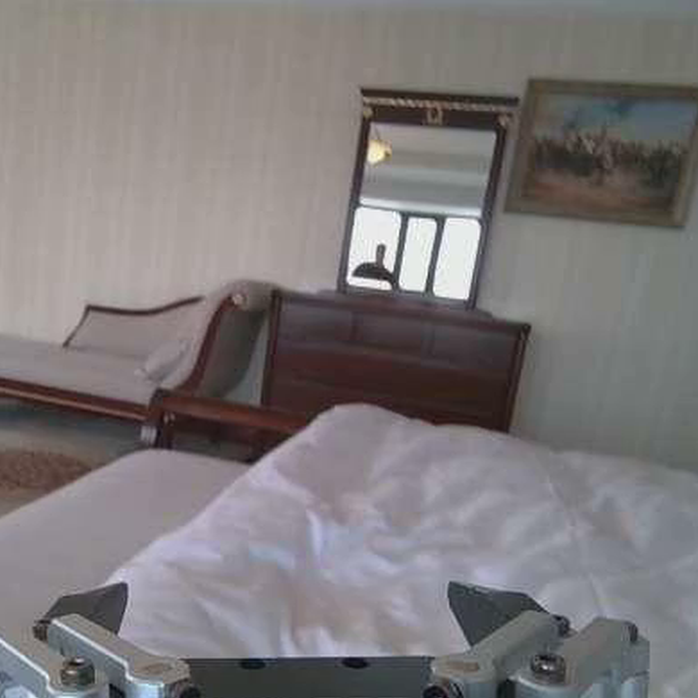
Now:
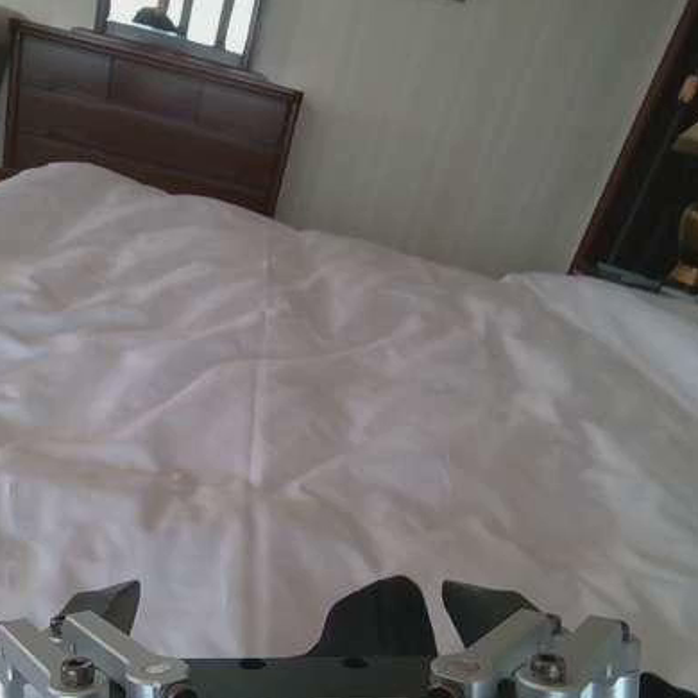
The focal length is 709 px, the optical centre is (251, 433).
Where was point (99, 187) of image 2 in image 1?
[384, 424]
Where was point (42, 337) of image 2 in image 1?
[403, 556]
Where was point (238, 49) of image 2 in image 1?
[463, 293]
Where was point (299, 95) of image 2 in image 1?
[527, 327]
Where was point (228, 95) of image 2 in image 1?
[459, 332]
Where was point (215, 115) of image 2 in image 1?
[448, 349]
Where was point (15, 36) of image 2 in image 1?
[274, 302]
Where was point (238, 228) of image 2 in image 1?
[511, 454]
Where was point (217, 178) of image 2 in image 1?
[451, 403]
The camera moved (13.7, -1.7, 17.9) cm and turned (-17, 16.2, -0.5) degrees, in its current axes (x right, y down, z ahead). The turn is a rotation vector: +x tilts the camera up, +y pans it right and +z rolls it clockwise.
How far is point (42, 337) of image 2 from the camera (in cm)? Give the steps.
Match in image 1: (403, 556)
Lens distortion: small
Without the rotation = (403, 556) rotated by (17, -16.2, 0.5) degrees = (198, 343)
Shift in x = 198 - 42 = 156 px
Pixels from centre = 198 - 251 = -53 px
Depth = (focal length · move right - pixels from centre · move ahead) / shift = (709 · 13.7 - (-53) · 17.9) / 156 = (9713.3 - (-948.7)) / 156 = 10662 / 156 = 68.3 cm
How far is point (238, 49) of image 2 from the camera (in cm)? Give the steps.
Match in image 1: (463, 293)
Lens distortion: small
Without the rotation = (463, 293) rotated by (17, -16.2, 0.5) degrees = (269, 66)
Shift in x = 269 - 238 = 31 px
Pixels from centre = 269 - 251 = 18 px
Depth = (focal length · move right - pixels from centre · move ahead) / shift = (709 · 13.7 - 18 · 17.9) / 31 = (9713.3 - 322.2) / 31 = 9391.1 / 31 = 302.9 cm
